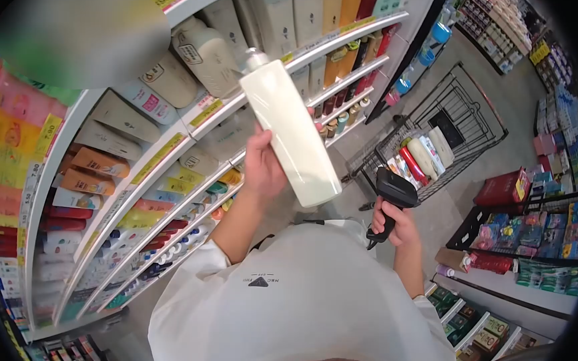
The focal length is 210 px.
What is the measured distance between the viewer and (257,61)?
0.857 ft

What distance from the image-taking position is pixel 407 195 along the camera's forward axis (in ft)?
1.076

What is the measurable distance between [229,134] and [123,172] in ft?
1.122

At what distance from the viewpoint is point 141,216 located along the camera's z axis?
1.991 feet

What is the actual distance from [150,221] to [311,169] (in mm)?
754

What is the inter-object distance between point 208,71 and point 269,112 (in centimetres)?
20.1

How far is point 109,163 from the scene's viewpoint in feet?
1.293

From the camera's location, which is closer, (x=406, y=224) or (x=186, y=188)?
(x=406, y=224)

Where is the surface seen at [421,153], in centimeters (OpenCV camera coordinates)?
(66.1, -13.9, 86.5)

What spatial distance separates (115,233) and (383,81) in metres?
1.478

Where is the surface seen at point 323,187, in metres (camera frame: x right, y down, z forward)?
(0.050, 0.010, 0.296)

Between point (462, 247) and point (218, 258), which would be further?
point (462, 247)

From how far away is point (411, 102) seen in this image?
156.4 cm

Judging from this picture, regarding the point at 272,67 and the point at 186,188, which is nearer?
the point at 272,67

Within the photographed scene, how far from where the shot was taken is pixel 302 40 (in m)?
0.422

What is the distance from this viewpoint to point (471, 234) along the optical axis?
119.7 cm

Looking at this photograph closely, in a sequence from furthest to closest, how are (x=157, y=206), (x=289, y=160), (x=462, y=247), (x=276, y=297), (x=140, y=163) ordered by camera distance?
1. (x=462, y=247)
2. (x=157, y=206)
3. (x=140, y=163)
4. (x=289, y=160)
5. (x=276, y=297)

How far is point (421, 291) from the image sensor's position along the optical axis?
1.138 ft

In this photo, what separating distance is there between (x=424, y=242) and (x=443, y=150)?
98.4cm

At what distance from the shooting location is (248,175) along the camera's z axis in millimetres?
300

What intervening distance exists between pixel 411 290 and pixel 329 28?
0.678 meters

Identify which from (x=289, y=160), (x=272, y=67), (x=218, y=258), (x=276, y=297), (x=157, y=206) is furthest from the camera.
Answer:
(x=157, y=206)

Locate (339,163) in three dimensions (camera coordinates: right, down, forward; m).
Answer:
(0.388, -0.130, 1.539)
